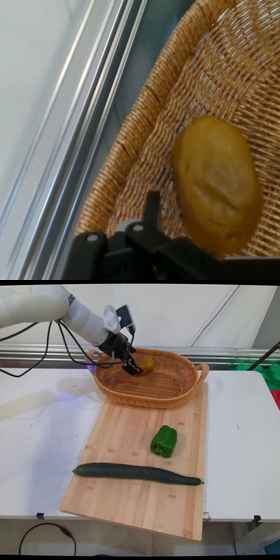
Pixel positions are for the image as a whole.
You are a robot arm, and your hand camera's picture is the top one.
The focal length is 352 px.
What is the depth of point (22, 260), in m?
0.34
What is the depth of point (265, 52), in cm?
29.1
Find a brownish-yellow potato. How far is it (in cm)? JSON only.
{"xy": [218, 184], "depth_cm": 21.6}
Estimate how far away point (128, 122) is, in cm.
23.6
